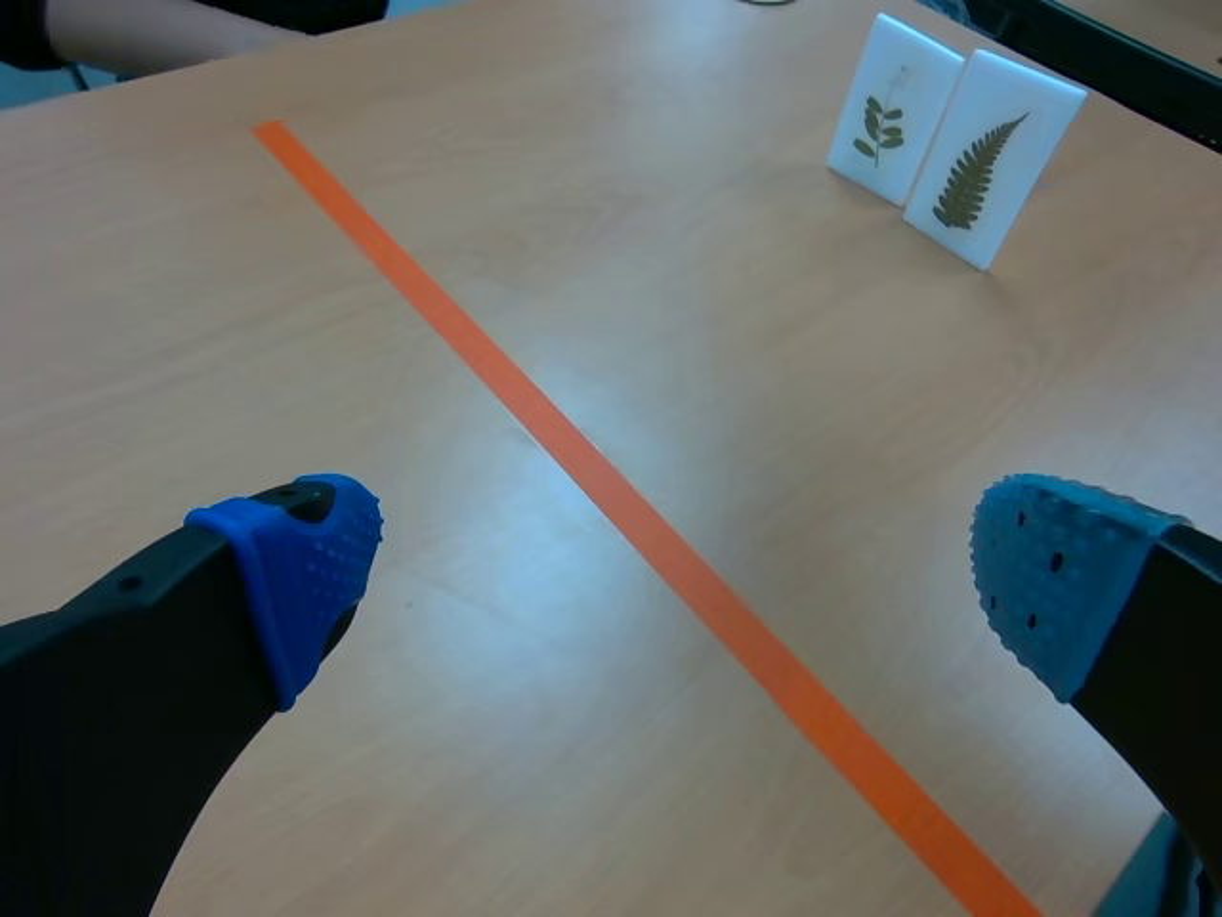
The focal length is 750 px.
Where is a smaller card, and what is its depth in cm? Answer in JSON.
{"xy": [905, 77], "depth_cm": 45.5}
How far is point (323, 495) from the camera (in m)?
0.094
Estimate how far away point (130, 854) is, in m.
0.069
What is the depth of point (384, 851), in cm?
25.1
